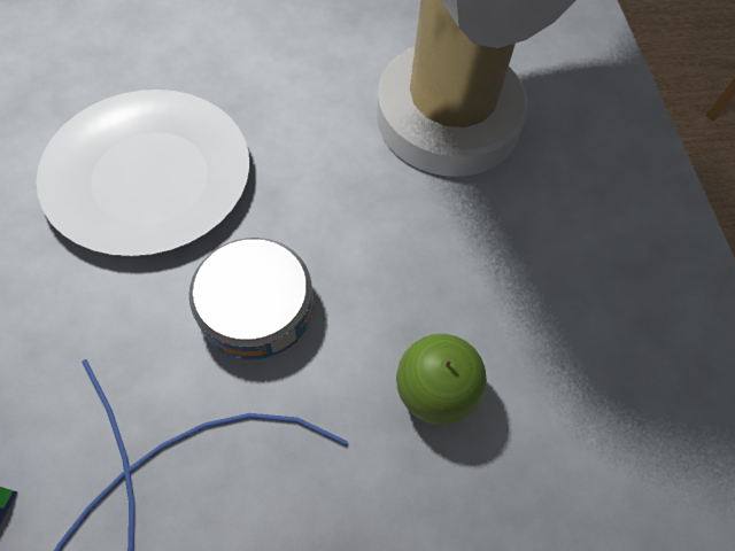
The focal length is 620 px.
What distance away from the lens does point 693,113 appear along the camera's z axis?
66.78 inches

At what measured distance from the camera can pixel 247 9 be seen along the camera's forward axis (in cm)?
61.4

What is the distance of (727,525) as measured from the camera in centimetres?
40.9

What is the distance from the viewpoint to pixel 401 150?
52.6cm

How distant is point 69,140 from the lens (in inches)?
20.38

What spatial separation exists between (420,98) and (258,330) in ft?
0.758

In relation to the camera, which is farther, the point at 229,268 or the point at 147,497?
the point at 229,268

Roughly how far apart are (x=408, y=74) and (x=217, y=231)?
21.1 centimetres

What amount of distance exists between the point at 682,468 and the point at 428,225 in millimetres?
260

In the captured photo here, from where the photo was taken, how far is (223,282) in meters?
0.441

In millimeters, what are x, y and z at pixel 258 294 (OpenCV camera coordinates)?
(-75, 13, 438)

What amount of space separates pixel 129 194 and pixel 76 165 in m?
0.049

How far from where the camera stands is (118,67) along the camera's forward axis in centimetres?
57.4

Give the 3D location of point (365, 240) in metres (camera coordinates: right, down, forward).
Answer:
(-0.001, -0.028, 0.501)

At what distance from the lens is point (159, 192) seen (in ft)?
1.674

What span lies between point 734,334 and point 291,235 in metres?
0.359

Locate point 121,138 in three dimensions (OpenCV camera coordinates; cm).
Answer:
(-20.5, -11.5, 53.2)

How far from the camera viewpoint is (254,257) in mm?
451

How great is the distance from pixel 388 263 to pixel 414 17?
0.920ft
